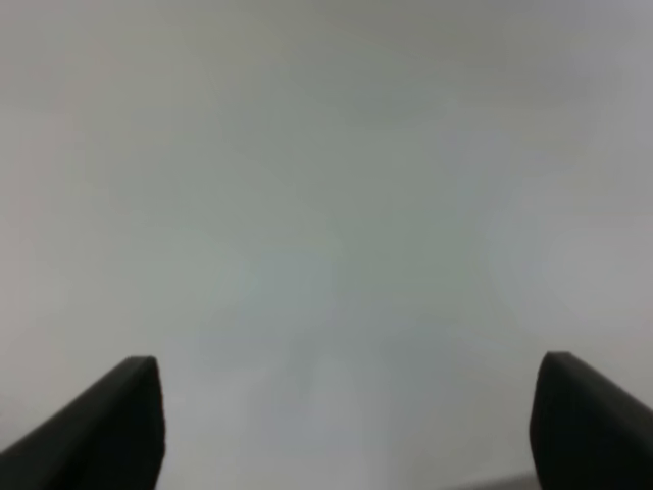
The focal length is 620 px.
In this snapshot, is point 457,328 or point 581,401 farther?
point 457,328

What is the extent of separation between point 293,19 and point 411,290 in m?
0.117

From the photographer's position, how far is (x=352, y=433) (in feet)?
0.865

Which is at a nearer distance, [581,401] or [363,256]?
[581,401]

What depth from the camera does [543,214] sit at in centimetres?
26.1

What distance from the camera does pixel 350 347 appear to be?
0.847ft

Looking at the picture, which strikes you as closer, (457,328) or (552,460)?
(552,460)

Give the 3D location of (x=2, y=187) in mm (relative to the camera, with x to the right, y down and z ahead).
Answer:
(-123, -23, 233)

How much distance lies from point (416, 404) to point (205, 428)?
8.9 centimetres

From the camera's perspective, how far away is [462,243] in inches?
10.17

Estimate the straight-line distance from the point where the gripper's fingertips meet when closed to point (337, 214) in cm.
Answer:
13.4

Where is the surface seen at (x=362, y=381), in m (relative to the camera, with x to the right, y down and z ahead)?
(0.013, 0.056, 0.261)

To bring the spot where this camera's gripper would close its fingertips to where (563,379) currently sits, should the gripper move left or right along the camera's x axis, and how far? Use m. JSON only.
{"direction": "right", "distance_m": 0.037}

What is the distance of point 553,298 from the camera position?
267 millimetres

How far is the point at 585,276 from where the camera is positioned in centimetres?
26.8

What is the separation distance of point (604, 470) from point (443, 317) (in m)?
0.166

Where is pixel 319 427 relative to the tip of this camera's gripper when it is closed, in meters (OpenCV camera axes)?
(-0.009, 0.045, 0.138)

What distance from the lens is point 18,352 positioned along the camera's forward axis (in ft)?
0.796

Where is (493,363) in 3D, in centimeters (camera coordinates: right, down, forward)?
(6.9, 4.9, 26.7)

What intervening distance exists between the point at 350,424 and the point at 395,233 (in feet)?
0.273

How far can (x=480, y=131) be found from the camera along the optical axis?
0.828 feet

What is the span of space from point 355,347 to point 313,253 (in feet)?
0.143

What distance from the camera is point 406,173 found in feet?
0.825

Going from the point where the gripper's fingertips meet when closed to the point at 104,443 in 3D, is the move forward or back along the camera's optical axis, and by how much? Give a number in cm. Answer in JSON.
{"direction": "back", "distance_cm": 2.8}
